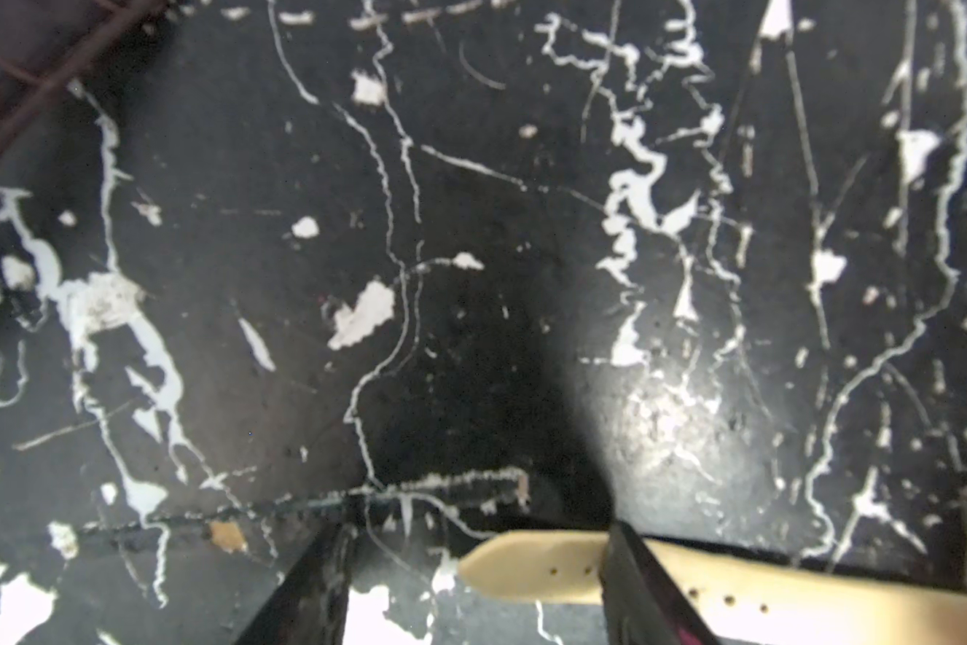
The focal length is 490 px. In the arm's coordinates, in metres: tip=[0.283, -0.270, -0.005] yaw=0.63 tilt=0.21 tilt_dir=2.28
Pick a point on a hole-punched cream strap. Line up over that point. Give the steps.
Hole-punched cream strap: at (817, 604)
Where the gripper would land: (484, 554)
Error right in the picture ≈ 0.064 m
Error up in the picture ≈ -0.008 m
Picture right, in the arm's axes = (cos(yaw), sin(yaw)) = (cos(0.63), sin(0.63)) = (0.808, 0.589)
Picture up, in the arm's axes = (-sin(yaw), cos(yaw)) = (-0.589, 0.808)
Move = error right * picture right + error up * picture up = 0.064 * (0.808, 0.589) + (-0.008) * (-0.589, 0.808) = (0.056, 0.031) m
Target = tip + move = (0.283, -0.270) + (0.056, 0.031) = (0.339, -0.239) m
Length of the move = sqrt(0.056^2 + 0.031^2) = 0.064 m
Lined up before moving (within 0.02 m)? 0.064 >= 0.02, so no
